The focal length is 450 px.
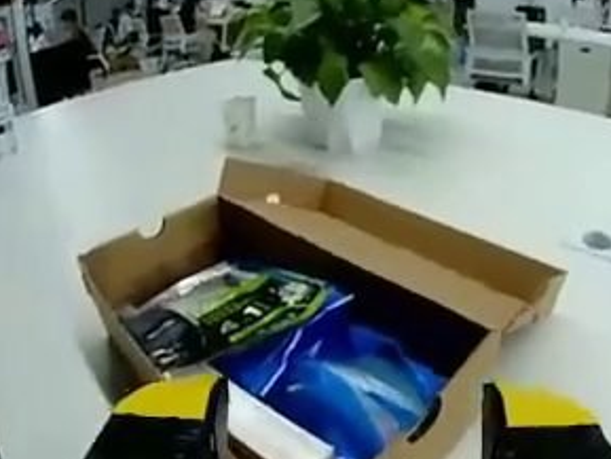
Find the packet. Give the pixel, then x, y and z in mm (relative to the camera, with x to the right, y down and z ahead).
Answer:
(227, 307), at (-60, 60, 336)

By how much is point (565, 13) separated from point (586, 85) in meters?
2.596

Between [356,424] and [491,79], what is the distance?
10.703 feet

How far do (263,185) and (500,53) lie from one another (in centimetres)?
303.9

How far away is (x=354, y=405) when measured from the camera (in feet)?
0.785

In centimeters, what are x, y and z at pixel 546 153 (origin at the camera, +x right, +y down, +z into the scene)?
(41.9, -12.5, 69.2)

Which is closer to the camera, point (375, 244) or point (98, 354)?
point (98, 354)

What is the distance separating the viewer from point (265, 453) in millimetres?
213

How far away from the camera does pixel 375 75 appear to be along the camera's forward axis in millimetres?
623

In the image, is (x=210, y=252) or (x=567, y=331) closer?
(x=567, y=331)

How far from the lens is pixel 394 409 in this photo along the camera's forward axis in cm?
23.5

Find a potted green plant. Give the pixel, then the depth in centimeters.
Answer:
(341, 43), 61.9 centimeters

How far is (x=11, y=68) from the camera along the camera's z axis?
6.179 ft

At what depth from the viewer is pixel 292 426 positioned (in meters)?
0.228

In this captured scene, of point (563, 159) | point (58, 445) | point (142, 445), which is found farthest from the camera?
point (563, 159)

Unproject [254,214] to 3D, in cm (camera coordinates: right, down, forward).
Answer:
(-4.4, -1.2, 39.1)

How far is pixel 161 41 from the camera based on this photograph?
5.016 meters

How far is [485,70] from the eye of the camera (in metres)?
2.965

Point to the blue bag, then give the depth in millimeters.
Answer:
(337,386), 251 millimeters

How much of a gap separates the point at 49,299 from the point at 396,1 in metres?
0.640
